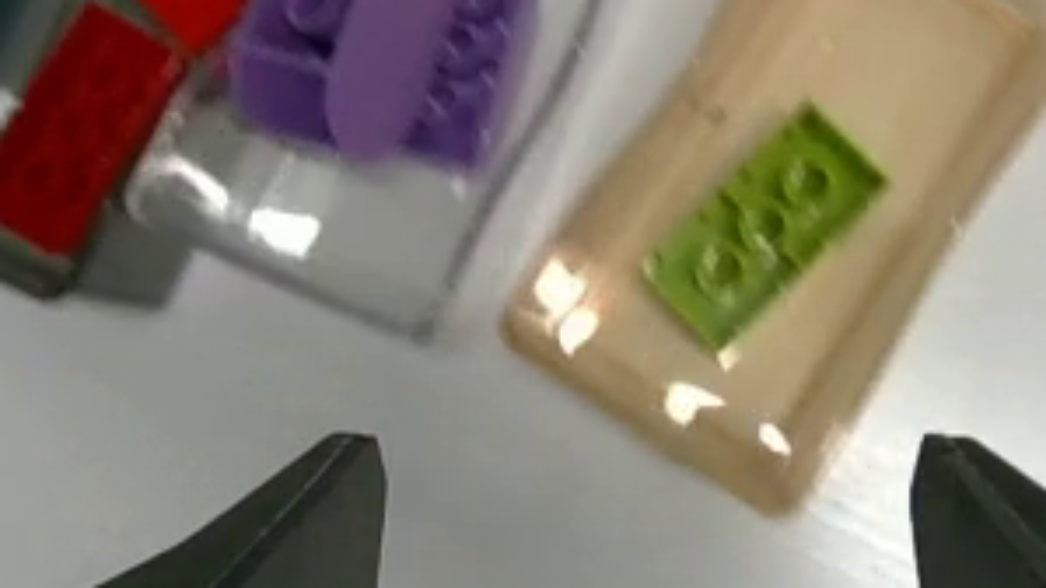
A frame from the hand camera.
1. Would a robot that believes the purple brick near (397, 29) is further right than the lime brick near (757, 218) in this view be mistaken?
Yes.
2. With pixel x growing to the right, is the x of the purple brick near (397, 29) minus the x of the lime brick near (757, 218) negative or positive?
Negative.
